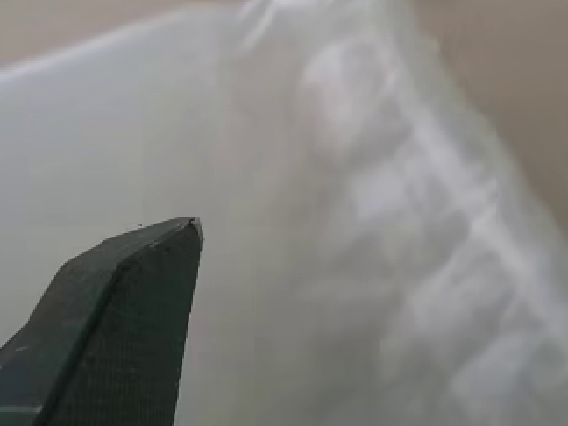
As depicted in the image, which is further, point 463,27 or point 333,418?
point 463,27

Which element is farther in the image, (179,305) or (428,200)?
(428,200)

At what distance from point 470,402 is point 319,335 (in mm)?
30

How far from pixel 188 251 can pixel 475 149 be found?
0.092 meters

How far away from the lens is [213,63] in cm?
19.4

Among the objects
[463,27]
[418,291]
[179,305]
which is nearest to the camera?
[179,305]

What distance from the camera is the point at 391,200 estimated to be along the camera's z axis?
0.512 feet

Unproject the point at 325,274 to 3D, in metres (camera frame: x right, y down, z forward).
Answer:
(0.009, 0.012, 0.142)

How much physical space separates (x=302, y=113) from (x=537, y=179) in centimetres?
6.1

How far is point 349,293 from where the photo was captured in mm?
138

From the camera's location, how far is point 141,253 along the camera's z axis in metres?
0.084

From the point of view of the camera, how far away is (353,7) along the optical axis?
0.705 feet

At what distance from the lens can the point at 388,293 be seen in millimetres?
138

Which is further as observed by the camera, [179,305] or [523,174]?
[523,174]

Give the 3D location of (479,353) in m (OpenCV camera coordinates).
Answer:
(0.037, 0.026, 0.127)

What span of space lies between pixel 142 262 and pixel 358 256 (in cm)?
7.0

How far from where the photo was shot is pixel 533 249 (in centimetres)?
14.3

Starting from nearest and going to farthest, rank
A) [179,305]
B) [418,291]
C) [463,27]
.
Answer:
[179,305]
[418,291]
[463,27]

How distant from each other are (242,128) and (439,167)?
0.163 feet

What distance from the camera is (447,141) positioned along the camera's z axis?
170 mm

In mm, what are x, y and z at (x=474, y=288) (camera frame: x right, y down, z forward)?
(39, 15, 137)

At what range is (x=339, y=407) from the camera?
121 mm

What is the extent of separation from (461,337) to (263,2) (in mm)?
131
